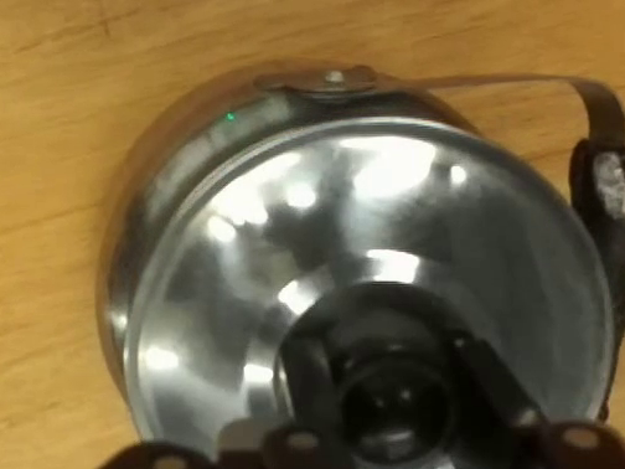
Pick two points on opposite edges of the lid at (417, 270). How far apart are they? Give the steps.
Physical size: about 9.2 cm
Opposite edges: (132, 295), (597, 255)
Size in pixels = sqrt((597 - 132)^2 + (295 - 255)^2) = 467 px
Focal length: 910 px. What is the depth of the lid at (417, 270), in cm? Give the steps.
Depth = focal length * physical size / size in pixels = 910 * 9.2 / 467 = 17.9 cm
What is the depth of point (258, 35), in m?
0.258
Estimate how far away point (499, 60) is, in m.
0.270
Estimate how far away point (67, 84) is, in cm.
25.6
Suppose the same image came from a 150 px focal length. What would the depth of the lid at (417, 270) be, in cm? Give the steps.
Depth = focal length * physical size / size in pixels = 150 * 9.2 / 467 = 3.0 cm
